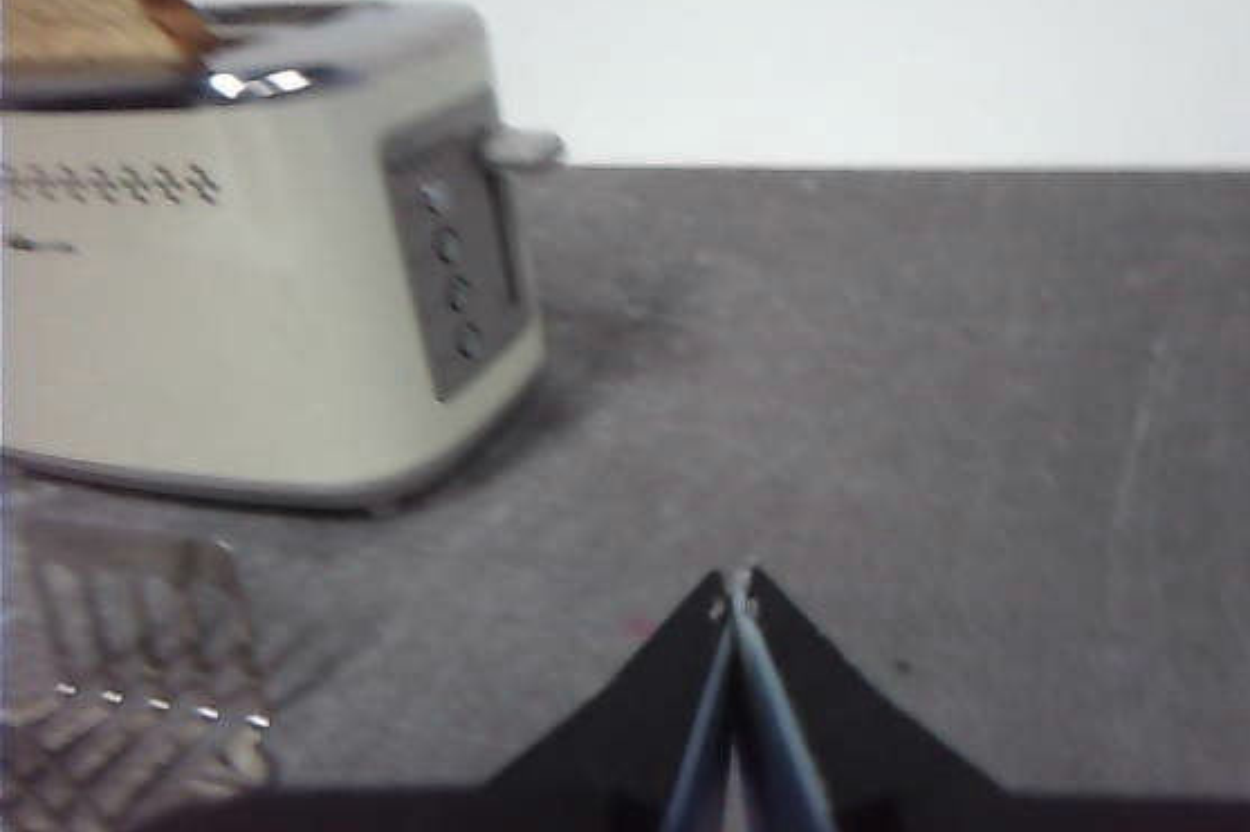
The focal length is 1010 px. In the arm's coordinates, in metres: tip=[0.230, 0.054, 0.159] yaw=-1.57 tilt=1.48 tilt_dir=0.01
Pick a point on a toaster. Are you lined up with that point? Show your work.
Toaster: at (247, 292)
Spot straight below the gripper: below the picture
Error right in the picture ≈ -0.173 m
Error up in the picture ≈ 0.236 m
Picture right, in the arm's axes = (cos(yaw), sin(yaw)) = (cos(-1.57), sin(-1.57)) = (0.001, -1.000)
Picture up, in the arm's axes = (-sin(yaw), cos(yaw)) = (1.000, 0.001)
Move = error right * picture right + error up * picture up = -0.173 * (0.001, -1.000) + 0.236 * (1.000, 0.001) = (0.236, 0.173) m
Goal = tip + move = (0.230, 0.054) + (0.236, 0.173) = (0.466, 0.227) m
Length of the move = sqrt(0.236^2 + 0.173^2) = 0.293 m
Lined up (within 0.02 m)? 0.293 >= 0.02, so no
